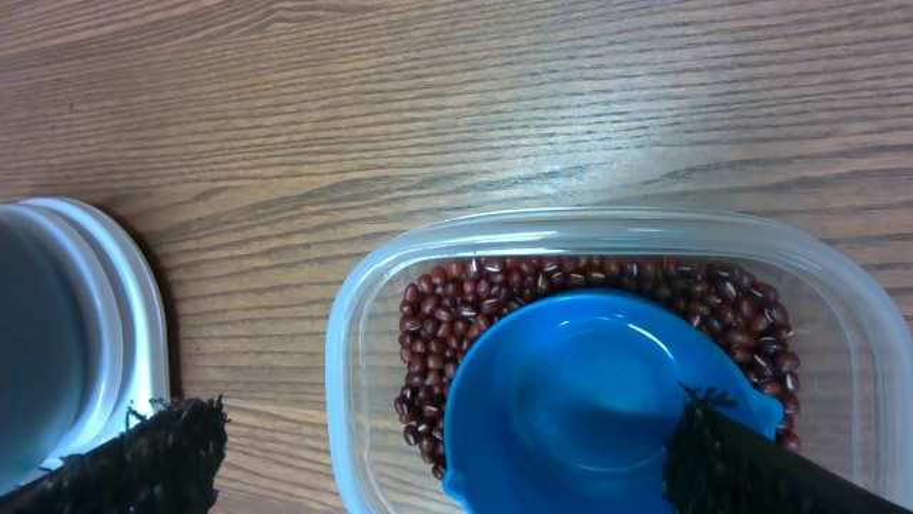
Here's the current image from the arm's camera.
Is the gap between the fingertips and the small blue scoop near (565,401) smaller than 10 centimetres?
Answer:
Yes
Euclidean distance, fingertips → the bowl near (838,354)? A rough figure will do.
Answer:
16 centimetres
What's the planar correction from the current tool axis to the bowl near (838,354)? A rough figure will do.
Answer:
Right 14 centimetres, down 3 centimetres
